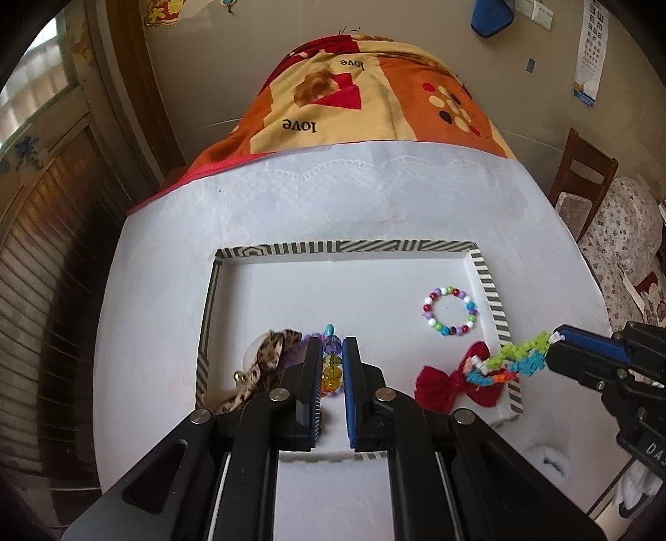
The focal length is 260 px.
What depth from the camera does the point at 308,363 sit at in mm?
98

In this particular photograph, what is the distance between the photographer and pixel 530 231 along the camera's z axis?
35.1 centimetres

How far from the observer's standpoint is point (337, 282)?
0.987 ft

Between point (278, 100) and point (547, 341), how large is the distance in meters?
0.51

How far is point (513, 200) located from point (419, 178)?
199mm

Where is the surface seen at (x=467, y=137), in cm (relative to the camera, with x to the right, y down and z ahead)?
(24.3, -25.6, 36.7)

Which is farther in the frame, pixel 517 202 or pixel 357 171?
pixel 517 202

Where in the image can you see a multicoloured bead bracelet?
(450, 312)

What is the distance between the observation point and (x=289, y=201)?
12.74 inches

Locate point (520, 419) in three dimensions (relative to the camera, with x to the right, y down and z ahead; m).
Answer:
(0.228, 0.170, 0.213)

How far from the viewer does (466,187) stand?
348 millimetres

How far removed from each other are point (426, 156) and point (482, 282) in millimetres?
206

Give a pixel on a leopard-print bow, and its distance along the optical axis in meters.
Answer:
[271,354], 0.219 meters

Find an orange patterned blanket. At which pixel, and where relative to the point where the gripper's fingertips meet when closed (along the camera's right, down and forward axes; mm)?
(375, 96), offset (73, -350, 226)

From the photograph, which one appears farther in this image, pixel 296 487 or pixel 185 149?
pixel 185 149

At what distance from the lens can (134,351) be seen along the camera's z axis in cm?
24.5

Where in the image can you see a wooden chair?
[583, 167]

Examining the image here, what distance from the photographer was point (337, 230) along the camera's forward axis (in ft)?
1.04

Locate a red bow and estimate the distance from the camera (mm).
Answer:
(441, 385), 224 mm

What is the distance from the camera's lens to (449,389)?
0.22 metres

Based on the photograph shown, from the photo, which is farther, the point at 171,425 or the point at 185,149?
the point at 185,149

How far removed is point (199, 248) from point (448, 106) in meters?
0.51
